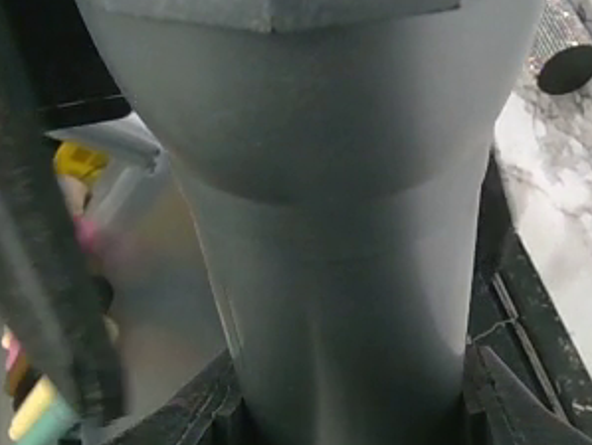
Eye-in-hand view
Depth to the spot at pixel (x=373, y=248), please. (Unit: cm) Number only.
8.3
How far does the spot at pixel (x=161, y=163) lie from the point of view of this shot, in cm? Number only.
82.9
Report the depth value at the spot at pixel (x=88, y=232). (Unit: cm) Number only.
94.4
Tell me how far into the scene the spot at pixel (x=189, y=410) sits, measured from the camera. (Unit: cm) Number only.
10.7
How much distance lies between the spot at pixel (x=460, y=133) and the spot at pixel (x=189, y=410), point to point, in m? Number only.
0.055
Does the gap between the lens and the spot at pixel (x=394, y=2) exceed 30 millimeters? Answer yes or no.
Yes
